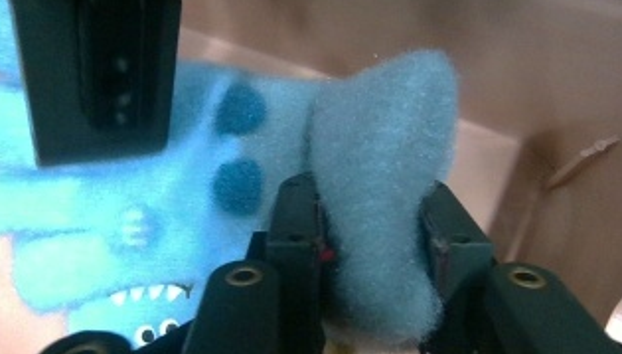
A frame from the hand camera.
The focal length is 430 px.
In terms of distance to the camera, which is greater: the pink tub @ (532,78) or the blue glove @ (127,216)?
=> The pink tub.
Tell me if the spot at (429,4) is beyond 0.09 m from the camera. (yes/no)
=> Yes.
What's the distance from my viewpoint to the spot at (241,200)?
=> 0.095 m.
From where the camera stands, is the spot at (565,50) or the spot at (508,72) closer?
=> The spot at (565,50).
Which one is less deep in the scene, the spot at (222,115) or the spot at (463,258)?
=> The spot at (463,258).
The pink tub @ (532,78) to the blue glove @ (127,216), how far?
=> 0.116 m.
